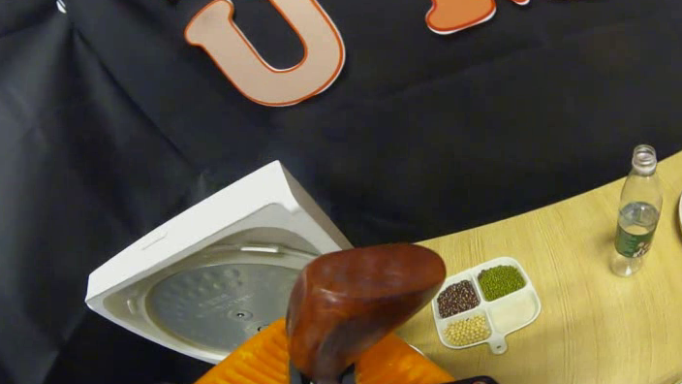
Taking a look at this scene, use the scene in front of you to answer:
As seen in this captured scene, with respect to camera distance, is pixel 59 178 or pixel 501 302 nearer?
pixel 501 302

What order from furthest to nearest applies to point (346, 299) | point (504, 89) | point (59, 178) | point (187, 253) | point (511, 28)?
point (59, 178)
point (504, 89)
point (511, 28)
point (187, 253)
point (346, 299)

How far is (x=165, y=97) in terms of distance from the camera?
0.553 meters

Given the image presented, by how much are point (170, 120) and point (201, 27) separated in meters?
0.243

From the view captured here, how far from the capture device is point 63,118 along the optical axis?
20.28 inches

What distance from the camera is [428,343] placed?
0.433 m

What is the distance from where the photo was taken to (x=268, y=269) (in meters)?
0.207

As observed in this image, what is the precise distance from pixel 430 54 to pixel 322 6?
0.656 feet

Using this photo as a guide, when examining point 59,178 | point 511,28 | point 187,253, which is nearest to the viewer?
point 187,253

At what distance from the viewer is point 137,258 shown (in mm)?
186

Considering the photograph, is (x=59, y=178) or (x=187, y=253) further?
(x=59, y=178)

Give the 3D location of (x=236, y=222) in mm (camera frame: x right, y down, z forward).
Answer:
(-57, 20, 165)

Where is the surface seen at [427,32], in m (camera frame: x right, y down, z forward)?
(0.145, -0.285, 0.425)

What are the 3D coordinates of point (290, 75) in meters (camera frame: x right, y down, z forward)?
(-0.088, -0.234, 0.511)

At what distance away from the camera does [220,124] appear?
0.590 metres

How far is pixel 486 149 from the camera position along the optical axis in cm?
54.4

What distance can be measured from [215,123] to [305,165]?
21.3cm

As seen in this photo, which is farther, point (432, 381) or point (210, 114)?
point (210, 114)

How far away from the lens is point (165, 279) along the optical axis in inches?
7.83

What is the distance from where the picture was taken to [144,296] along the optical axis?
20.5cm

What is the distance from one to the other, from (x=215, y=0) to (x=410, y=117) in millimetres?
435

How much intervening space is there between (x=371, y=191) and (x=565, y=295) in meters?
0.451

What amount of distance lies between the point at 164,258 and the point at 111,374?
71.4cm
